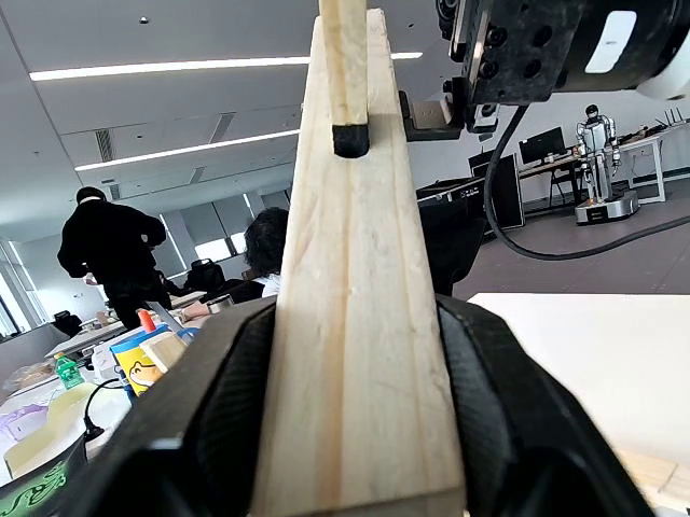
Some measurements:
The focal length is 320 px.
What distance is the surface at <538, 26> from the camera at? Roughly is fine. 130 millimetres
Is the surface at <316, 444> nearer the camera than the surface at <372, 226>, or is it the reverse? the surface at <316, 444>
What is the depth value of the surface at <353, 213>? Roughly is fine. 94 millimetres
